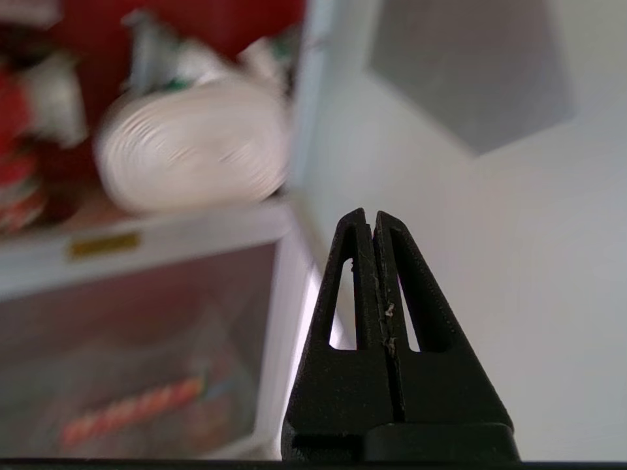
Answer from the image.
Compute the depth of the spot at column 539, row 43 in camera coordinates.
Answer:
0.252 m
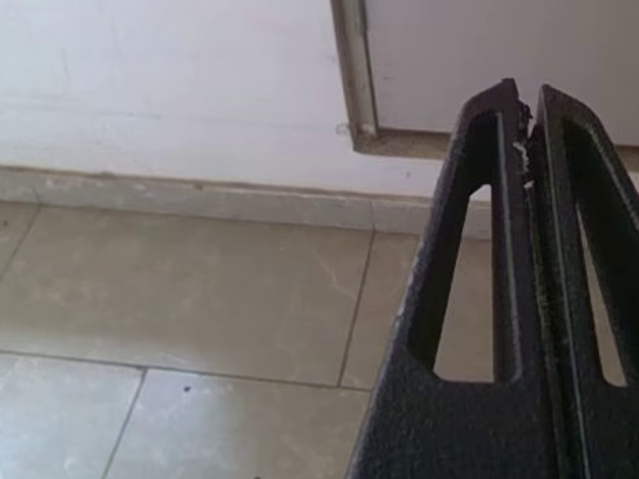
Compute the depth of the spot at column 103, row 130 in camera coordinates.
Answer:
1.486 m
